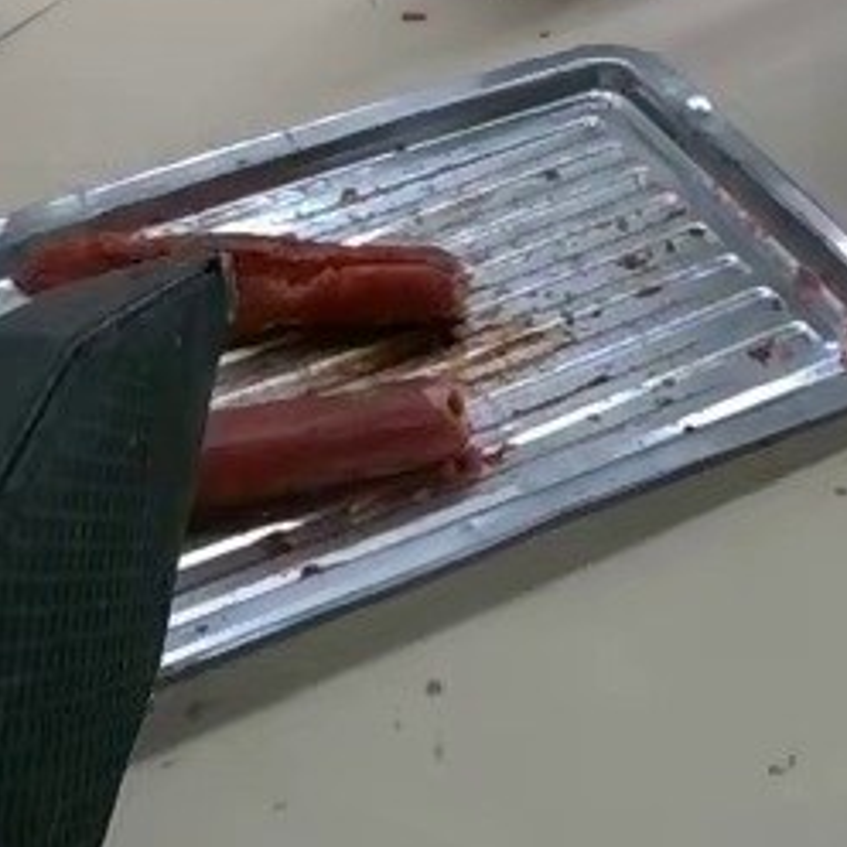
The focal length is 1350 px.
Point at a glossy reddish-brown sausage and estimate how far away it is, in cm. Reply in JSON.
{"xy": [298, 445], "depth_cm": 23.7}
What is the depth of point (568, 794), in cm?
19.6
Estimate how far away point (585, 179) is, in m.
0.327
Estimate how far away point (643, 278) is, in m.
0.294
